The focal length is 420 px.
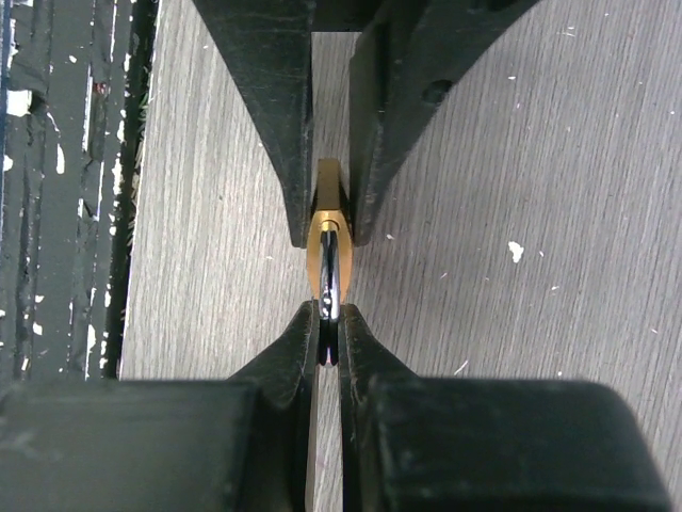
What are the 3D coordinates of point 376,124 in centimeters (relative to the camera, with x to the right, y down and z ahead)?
(1.1, -3.7, 11.3)

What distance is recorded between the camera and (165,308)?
0.709ft

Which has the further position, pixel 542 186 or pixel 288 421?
pixel 542 186

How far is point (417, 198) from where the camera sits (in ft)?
0.676

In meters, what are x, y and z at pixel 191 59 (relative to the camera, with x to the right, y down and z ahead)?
(-0.070, -0.098, 0.202)

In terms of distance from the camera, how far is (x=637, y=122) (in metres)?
0.199

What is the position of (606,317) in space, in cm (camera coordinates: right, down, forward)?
(13.7, 2.9, 21.0)

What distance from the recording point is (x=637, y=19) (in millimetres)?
194

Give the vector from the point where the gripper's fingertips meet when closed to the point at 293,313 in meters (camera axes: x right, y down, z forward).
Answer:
(-0.019, 0.009, 0.065)

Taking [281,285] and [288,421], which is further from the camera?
[281,285]

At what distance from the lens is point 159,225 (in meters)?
0.211

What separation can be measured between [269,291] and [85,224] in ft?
0.327

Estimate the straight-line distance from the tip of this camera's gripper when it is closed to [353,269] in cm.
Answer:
6.4

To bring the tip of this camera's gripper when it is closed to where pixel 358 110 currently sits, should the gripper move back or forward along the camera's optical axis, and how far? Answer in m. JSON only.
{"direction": "back", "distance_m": 0.020}

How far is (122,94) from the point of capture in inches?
8.03

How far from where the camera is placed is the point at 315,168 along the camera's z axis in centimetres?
20.6

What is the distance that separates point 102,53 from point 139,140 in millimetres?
44

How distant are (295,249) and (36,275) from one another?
13.7 cm

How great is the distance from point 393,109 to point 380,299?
12.0cm

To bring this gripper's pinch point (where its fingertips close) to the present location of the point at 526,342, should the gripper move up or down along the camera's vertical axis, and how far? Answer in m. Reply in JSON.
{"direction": "down", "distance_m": 0.024}

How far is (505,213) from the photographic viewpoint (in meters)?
0.205

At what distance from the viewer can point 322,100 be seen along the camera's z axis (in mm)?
202
